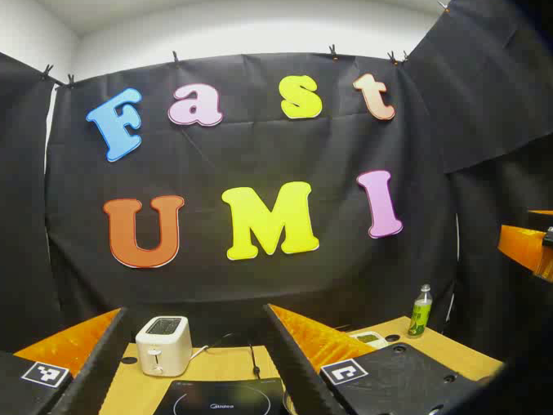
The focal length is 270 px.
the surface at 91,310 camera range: 73.3 centimetres.
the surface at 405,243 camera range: 97.8 centimetres.
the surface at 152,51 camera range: 140.4 centimetres.
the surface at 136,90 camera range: 93.5 centimetres.
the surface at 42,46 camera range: 98.5 centimetres.
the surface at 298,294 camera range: 91.0 centimetres.
